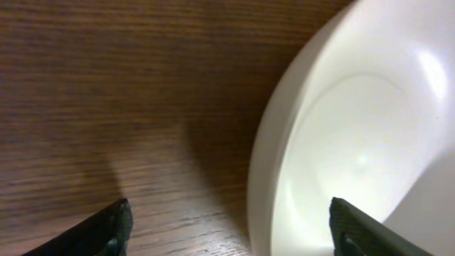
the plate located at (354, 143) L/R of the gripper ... Right
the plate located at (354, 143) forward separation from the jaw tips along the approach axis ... 6 centimetres
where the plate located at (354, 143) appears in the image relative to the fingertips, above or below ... Above
